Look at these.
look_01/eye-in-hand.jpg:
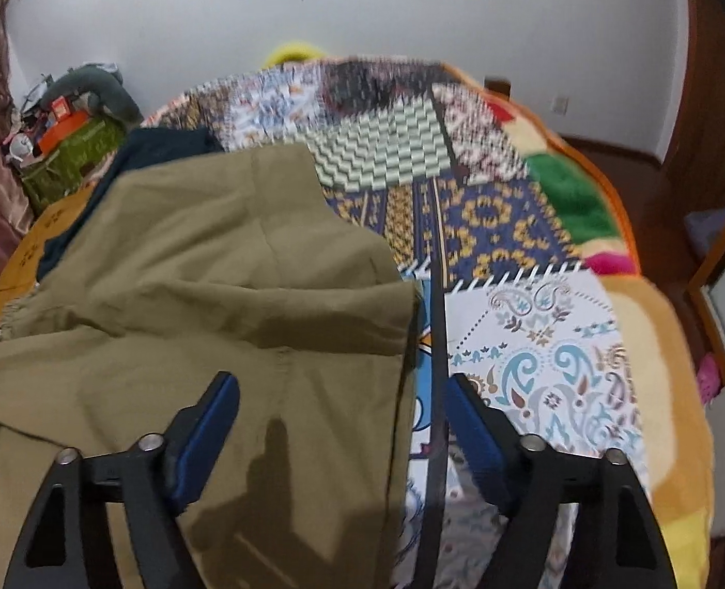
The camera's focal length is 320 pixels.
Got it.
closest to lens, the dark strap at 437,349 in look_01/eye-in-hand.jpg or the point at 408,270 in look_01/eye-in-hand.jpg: The dark strap at 437,349 in look_01/eye-in-hand.jpg
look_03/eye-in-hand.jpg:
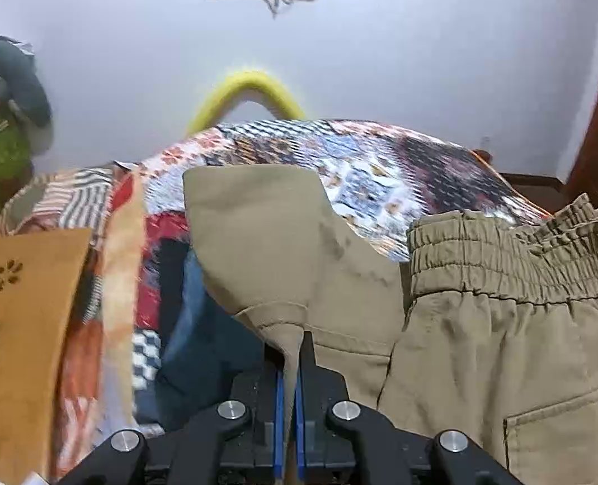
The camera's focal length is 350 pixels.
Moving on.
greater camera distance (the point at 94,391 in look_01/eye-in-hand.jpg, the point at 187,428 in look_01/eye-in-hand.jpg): The point at 94,391 in look_01/eye-in-hand.jpg
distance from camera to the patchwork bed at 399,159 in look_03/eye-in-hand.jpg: 66.0 centimeters
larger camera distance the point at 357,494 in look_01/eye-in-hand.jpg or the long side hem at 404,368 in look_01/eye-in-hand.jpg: The long side hem at 404,368 in look_01/eye-in-hand.jpg
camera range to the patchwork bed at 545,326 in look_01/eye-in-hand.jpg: 15.0 centimeters
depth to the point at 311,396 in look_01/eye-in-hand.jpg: 14.6 centimeters
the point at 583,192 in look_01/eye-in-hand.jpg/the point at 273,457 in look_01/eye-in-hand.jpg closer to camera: The point at 273,457 in look_01/eye-in-hand.jpg
